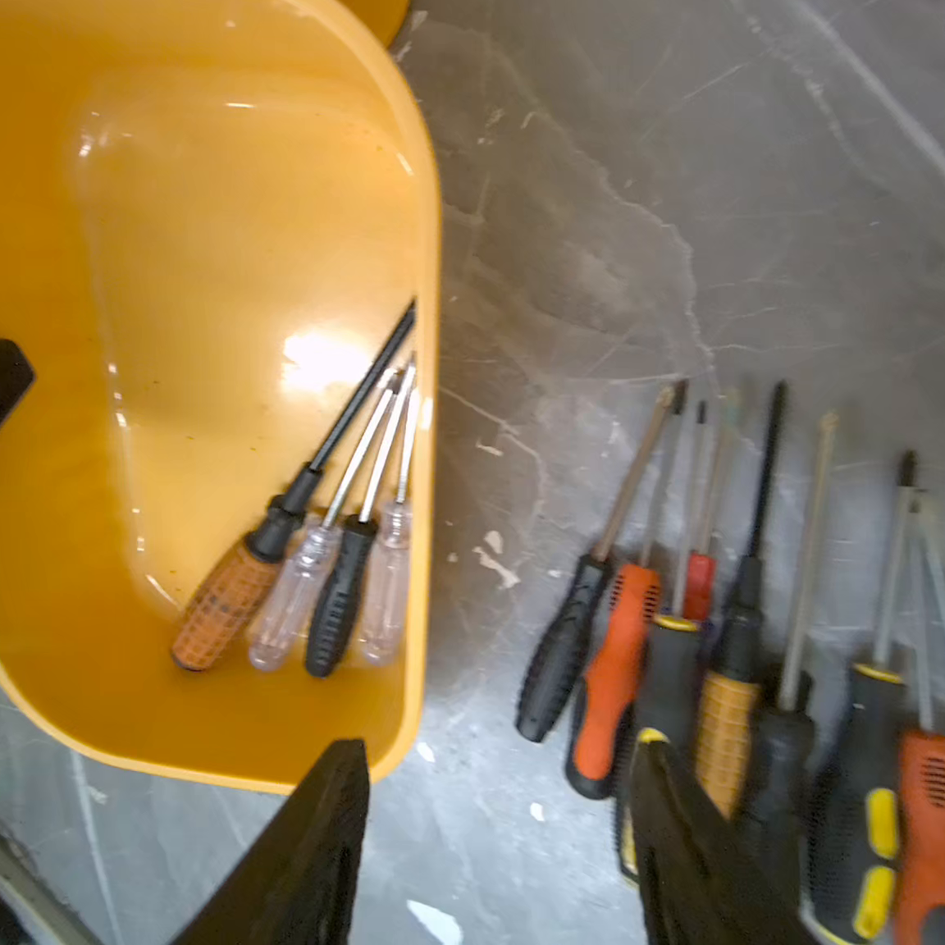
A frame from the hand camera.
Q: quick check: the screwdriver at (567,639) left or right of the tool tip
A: right
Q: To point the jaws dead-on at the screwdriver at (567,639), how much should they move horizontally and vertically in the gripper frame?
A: right 3.2 cm, down 7.2 cm
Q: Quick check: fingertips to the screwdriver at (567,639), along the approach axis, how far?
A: approx. 10.5 cm
